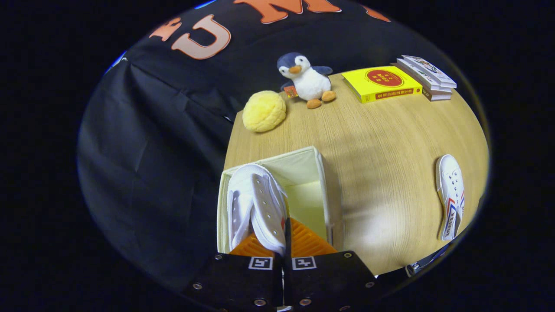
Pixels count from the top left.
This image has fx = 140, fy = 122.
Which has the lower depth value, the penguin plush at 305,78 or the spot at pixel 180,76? the penguin plush at 305,78
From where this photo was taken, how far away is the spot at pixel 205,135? 90.3 centimeters
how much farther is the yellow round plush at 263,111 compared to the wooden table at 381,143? 12.9 centimeters
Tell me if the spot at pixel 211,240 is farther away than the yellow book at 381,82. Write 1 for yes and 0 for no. 1
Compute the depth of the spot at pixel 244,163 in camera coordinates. 51.0 centimeters
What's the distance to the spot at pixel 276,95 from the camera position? 43.0 centimeters
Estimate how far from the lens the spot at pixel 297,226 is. 11.6 centimeters
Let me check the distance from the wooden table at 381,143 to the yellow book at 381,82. 24.8 centimeters
